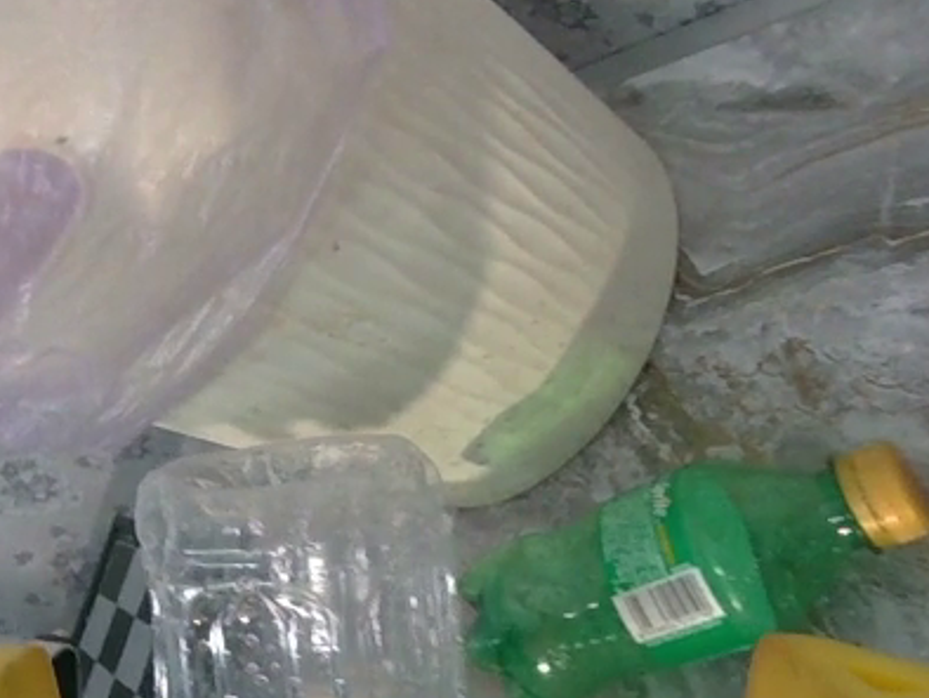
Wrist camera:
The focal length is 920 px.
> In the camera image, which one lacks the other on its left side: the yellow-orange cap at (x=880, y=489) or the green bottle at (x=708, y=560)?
the green bottle
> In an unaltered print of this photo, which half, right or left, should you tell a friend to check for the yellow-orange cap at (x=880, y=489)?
right
